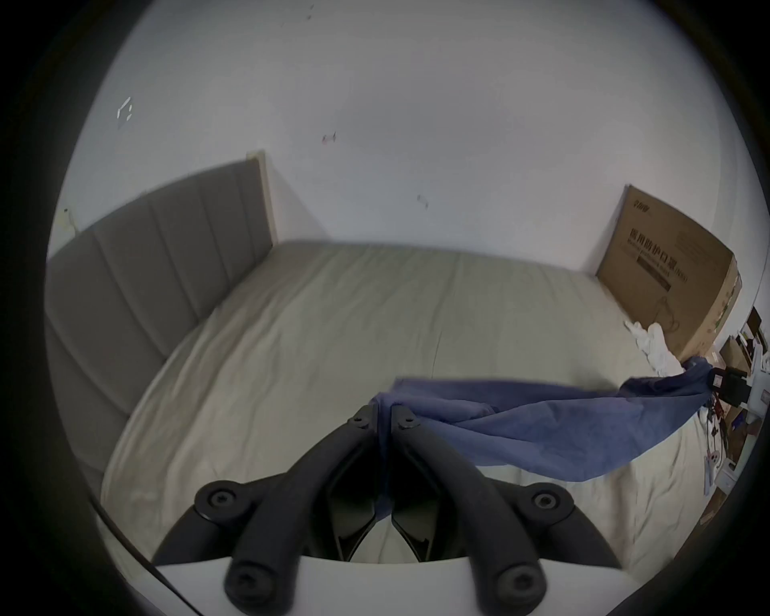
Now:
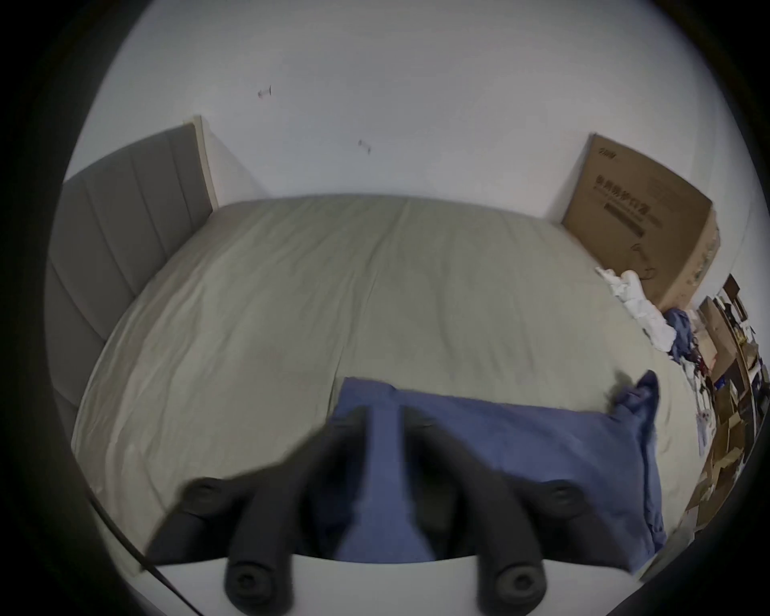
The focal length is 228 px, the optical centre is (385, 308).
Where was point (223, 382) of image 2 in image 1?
[311, 420]
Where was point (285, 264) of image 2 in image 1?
[358, 316]
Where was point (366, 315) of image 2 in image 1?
[433, 371]
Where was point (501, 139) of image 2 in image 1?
[545, 197]
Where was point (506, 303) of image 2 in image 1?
[544, 363]
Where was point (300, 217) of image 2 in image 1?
[364, 268]
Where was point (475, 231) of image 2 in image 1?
[520, 290]
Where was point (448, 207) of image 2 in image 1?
[496, 263]
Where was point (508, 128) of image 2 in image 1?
[551, 186]
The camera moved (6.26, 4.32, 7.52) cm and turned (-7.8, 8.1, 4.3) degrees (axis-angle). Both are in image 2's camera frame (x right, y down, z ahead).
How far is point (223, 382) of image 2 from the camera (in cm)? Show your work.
Same point in image 1: (311, 420)
Lens distortion: too large to triangulate
Estimated depth ≈ 23.6 cm
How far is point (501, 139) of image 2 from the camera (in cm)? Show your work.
Same point in image 1: (545, 197)
Lens distortion: too large to triangulate
Estimated depth ≈ 58.9 cm
